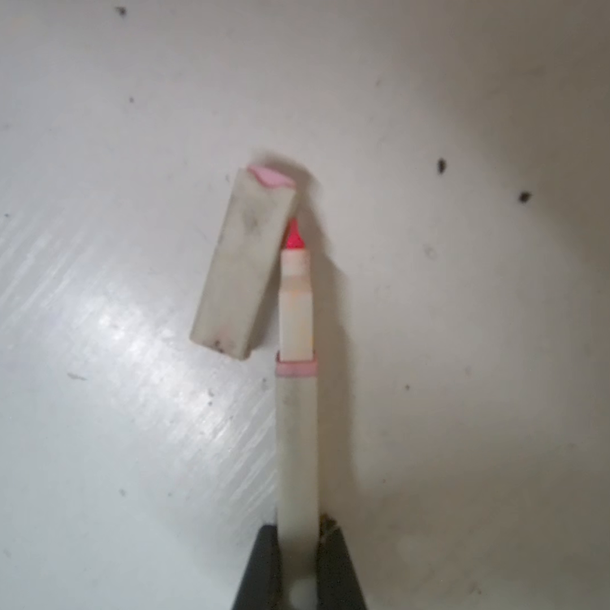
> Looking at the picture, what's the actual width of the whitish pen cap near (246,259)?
1.4 cm
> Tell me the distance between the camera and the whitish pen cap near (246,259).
Roughly 8.3 cm from the viewpoint.
